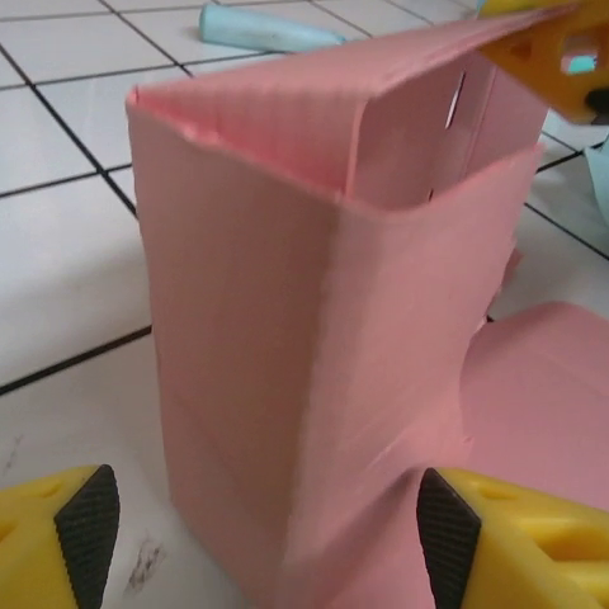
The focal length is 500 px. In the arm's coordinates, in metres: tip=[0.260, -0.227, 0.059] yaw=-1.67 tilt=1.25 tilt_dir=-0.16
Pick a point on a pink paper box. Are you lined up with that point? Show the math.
Pink paper box: at (289, 381)
Where the gripper would land if lowered vertically: (269, 490)
Gap right in the picture: about -0.004 m
Gap up in the picture: about -0.003 m
Picture right, in the arm's axes = (cos(yaw), sin(yaw)) = (cos(-1.67), sin(-1.67)) = (-0.099, -0.995)
Picture up, in the arm's axes = (-sin(yaw), cos(yaw)) = (0.995, -0.099)
Move = gap right * picture right + gap up * picture up = -0.004 * (-0.099, -0.995) + (-0.003) * (0.995, -0.099) = (-0.003, 0.004) m
Goal = tip + move = (0.260, -0.227) + (-0.003, 0.004) = (0.257, -0.223) m
Distance to move = sqrt((-0.003)^2 + 0.004^2) = 0.005 m
Lined up (within 0.02 m)? 0.005 < 0.02, so yes
